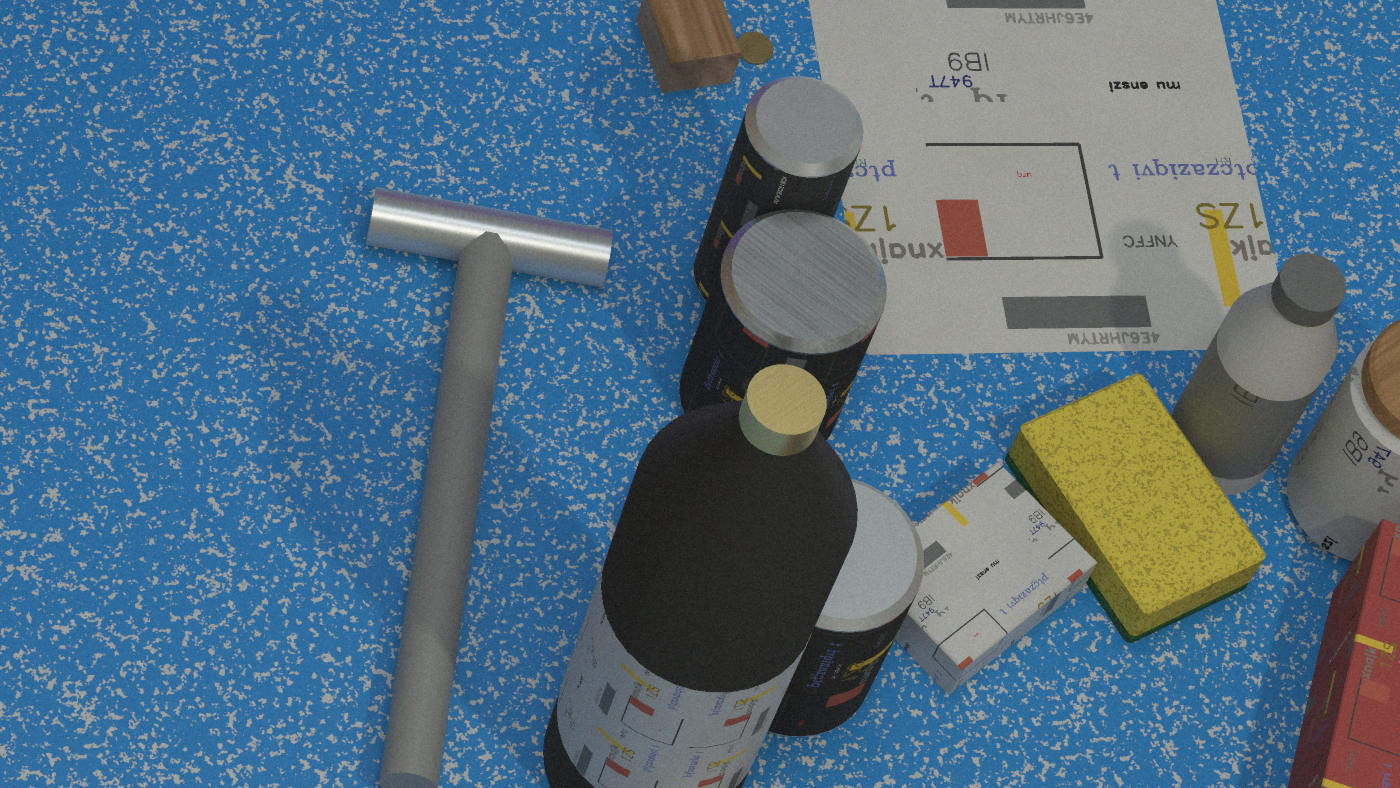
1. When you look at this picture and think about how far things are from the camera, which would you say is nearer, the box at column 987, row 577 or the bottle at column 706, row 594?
the bottle
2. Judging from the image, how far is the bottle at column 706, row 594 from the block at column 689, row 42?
0.45 metres
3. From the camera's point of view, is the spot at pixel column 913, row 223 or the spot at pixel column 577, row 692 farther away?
the spot at pixel column 913, row 223
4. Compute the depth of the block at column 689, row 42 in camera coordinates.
1.93 metres
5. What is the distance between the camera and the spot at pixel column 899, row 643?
1.82 metres
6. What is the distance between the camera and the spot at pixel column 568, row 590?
1.80 metres
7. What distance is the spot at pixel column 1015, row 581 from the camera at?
1.81 metres
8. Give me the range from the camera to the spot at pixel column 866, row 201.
1.94 metres
